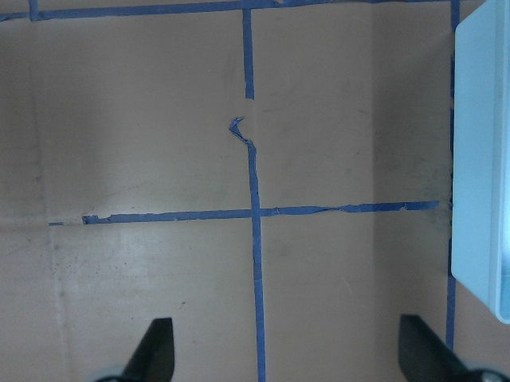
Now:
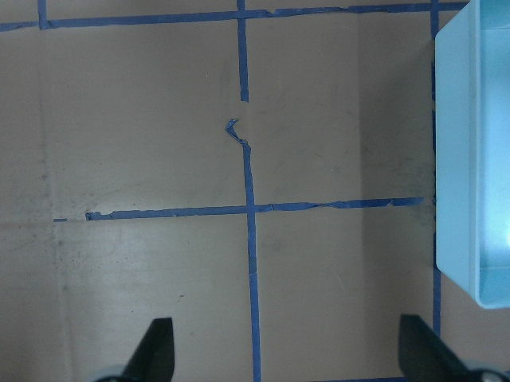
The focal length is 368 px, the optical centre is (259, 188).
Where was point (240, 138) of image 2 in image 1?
[244, 138]
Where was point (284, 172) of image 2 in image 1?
[292, 174]
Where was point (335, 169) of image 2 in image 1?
[345, 171]
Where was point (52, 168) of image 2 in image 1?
[46, 169]
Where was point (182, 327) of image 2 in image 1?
[183, 335]
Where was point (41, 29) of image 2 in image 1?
[32, 20]
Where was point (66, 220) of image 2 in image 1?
[62, 223]
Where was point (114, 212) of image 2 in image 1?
[112, 216]
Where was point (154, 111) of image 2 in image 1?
[153, 108]
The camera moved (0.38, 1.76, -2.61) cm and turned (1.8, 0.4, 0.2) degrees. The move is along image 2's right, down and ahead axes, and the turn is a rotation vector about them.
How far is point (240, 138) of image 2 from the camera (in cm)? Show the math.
In image 1: (244, 138)
Lens distortion: small
With the camera's turn undone = (244, 138) rotated by (-1.8, -0.4, -0.2) degrees = (241, 150)
Disparity in y = 150 - 138 = 12 px
Pixels from centre = 150 - 188 = -38 px
Depth = (focal length * move down - pixels from centre * move ahead) / disparity = (368 * 1.76 - (-38) * (-2.61)) / 12 = (647.68 - 99.18) / 12 = 548.5 / 12 = 45.7 cm
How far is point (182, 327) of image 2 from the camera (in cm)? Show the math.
In image 1: (183, 335)
Lens distortion: small
With the camera's turn undone = (183, 335) rotated by (-1.8, -0.4, -0.2) degrees = (180, 349)
Disparity in y = 349 - 327 = 22 px
Pixels from centre = 349 - 188 = 161 px
Depth = (focal length * move down - pixels from centre * move ahead) / disparity = (368 * 1.76 - 161 * (-2.61)) / 22 = (647.68 - (-420.21)) / 22 = 1067.89 / 22 = 48.5 cm
